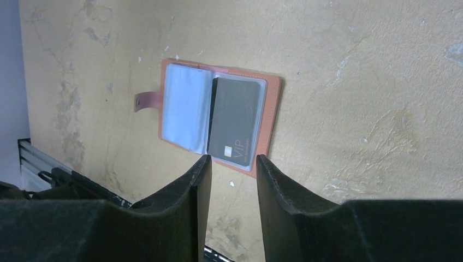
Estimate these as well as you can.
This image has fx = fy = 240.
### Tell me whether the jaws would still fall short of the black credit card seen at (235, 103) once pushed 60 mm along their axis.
Yes.

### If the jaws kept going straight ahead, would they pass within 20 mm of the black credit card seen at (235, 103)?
No.

